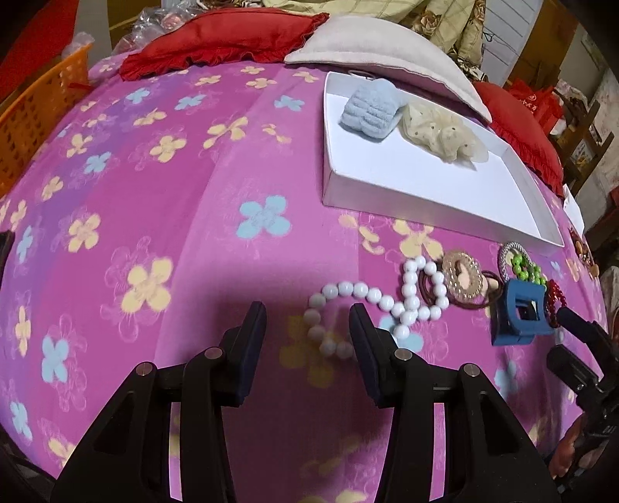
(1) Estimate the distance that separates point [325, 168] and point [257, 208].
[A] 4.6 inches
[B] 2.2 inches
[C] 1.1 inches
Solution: [B] 2.2 inches
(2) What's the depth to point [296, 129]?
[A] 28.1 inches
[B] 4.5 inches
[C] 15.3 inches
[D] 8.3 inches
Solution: [D] 8.3 inches
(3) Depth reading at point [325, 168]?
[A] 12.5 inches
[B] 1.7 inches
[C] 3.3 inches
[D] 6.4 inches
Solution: [D] 6.4 inches
